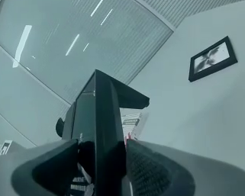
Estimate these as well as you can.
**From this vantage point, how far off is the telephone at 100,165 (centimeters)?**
8.6 centimeters

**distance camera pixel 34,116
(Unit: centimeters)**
117.0 centimeters

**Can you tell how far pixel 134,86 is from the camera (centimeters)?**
79.7 centimeters

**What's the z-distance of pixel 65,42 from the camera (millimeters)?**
807 millimeters

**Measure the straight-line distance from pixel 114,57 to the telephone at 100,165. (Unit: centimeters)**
87.3 centimeters

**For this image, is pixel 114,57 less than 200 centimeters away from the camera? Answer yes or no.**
Yes

